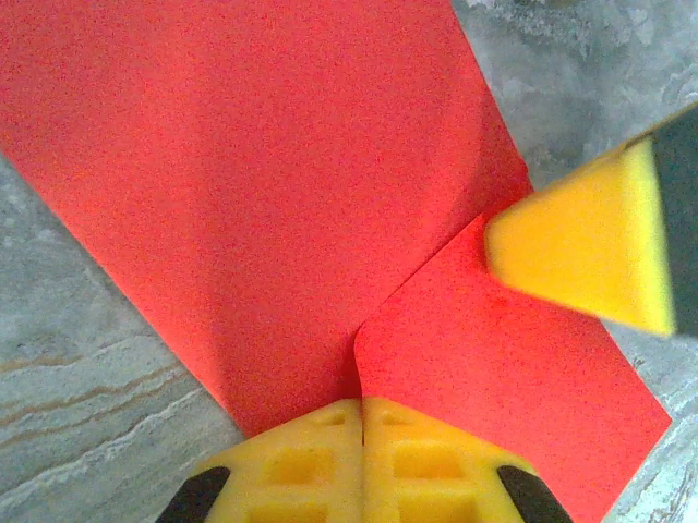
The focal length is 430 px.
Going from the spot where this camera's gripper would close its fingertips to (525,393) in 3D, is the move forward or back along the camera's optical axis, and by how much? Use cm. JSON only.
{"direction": "forward", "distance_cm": 2.8}

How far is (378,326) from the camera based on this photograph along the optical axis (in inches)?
3.79

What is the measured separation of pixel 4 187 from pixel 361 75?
0.069m

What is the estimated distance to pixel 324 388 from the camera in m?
0.090

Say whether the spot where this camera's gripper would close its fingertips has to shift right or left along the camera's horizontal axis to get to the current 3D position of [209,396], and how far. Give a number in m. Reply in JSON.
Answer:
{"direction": "left", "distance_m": 0.028}

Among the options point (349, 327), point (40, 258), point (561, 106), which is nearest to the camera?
point (40, 258)

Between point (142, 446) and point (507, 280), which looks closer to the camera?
point (142, 446)

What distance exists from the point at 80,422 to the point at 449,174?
9.2 centimetres

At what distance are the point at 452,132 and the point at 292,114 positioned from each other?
0.042 m

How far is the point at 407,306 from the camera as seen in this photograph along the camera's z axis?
10.0 cm

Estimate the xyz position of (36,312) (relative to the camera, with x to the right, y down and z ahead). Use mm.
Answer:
(-50, 8, 66)

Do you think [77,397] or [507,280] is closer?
[77,397]

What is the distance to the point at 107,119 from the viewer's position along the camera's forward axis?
0.070m

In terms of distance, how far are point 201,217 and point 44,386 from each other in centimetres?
3.7

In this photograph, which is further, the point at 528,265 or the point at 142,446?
the point at 528,265

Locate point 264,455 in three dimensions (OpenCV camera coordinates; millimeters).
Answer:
(-14, 31, 67)

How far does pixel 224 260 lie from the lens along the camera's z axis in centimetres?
8.0

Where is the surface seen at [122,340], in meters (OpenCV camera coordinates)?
(-0.039, 0.013, 0.072)

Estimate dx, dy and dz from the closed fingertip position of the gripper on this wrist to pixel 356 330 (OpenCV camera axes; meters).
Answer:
(-0.001, -0.020, 0.001)

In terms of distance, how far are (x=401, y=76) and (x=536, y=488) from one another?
85 mm

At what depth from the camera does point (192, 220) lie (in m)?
0.077

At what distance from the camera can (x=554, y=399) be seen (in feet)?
0.417

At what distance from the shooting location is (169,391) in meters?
0.076

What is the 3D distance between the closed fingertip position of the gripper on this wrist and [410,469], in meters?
0.023

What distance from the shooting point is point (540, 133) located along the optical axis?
0.403ft

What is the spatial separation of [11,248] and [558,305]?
13.0cm

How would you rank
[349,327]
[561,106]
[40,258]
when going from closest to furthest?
[40,258] → [349,327] → [561,106]
